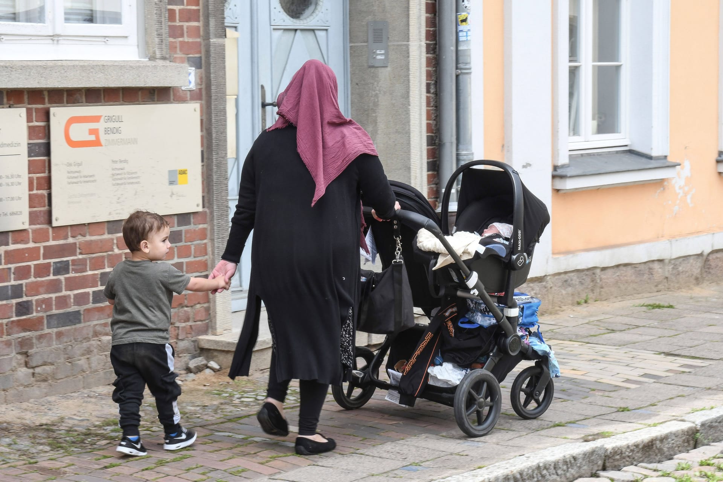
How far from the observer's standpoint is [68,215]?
1120 centimetres

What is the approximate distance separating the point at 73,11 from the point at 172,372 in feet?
9.95

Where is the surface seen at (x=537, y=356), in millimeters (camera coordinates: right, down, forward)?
(903, 589, 10422)

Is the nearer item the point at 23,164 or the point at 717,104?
the point at 23,164

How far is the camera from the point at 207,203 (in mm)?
12617

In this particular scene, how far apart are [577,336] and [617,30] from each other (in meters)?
4.85

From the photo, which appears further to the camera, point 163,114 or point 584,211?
point 584,211

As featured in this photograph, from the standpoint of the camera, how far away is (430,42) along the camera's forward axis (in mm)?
15531

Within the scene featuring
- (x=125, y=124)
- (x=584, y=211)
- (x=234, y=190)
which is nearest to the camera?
(x=125, y=124)

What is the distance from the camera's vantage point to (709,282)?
20453 millimetres

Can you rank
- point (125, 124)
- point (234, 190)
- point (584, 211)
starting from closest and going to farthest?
point (125, 124), point (234, 190), point (584, 211)

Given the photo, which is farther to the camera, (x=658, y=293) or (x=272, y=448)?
(x=658, y=293)

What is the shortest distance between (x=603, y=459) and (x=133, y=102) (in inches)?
152

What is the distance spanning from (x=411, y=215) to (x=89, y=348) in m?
2.87

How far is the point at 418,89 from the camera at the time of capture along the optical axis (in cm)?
1516

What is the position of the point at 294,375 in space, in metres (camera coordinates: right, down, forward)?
(-0.30, 0.60, 9.05)

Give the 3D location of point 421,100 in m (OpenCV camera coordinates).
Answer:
(0.45, -1.05, 15.26)

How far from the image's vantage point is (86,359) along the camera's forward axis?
11.6m

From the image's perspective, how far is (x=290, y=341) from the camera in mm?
9070

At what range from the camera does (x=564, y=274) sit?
17.4 m

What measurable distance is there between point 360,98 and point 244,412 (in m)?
4.97

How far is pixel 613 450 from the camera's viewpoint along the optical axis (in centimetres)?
936

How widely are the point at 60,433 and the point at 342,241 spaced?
193cm
